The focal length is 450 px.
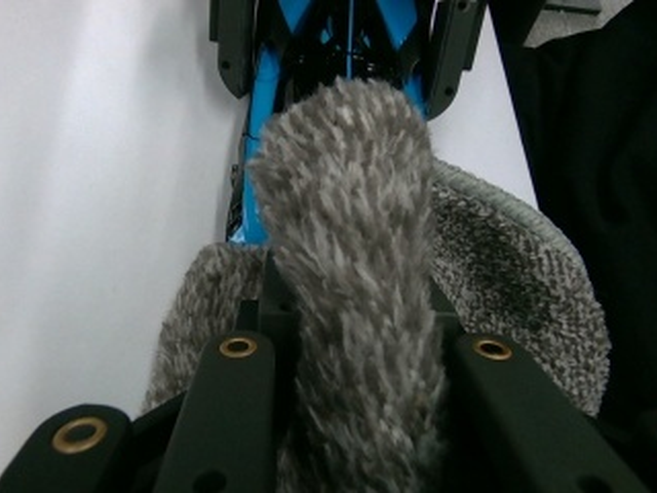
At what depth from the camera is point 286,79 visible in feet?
0.51

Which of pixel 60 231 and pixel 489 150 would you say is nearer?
pixel 60 231

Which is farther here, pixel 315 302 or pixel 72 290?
pixel 72 290

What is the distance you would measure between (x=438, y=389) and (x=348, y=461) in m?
0.02

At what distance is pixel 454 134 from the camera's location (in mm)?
190

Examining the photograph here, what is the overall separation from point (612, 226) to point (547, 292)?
17.9cm

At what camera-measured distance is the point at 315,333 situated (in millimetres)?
74

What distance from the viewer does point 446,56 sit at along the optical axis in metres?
0.15

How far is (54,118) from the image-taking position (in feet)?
0.52

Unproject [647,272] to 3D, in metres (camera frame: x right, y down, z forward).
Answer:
(0.161, 0.013, 0.235)

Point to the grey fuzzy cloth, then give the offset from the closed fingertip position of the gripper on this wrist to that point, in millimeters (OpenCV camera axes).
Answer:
(345, 268), offset (1, -4, -38)

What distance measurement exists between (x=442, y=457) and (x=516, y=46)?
0.38 meters

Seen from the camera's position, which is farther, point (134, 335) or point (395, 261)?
point (134, 335)

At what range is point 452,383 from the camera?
0.235 ft

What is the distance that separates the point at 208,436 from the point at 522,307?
3.06 inches

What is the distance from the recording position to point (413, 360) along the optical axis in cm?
7.1

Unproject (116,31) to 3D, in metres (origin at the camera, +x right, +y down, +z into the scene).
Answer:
(-0.087, -0.088, 0.177)

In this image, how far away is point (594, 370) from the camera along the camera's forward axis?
0.10 metres
